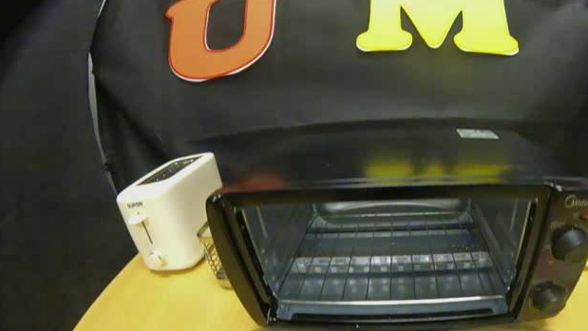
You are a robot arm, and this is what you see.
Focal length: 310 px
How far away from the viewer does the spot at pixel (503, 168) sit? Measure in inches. 7.8 in
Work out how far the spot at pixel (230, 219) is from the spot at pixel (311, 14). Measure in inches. 20.9 in
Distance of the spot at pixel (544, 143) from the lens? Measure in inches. 19.3 in
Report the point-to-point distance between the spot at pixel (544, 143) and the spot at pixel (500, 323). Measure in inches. 20.1 in
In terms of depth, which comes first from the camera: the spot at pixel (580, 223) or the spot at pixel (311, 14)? the spot at pixel (580, 223)
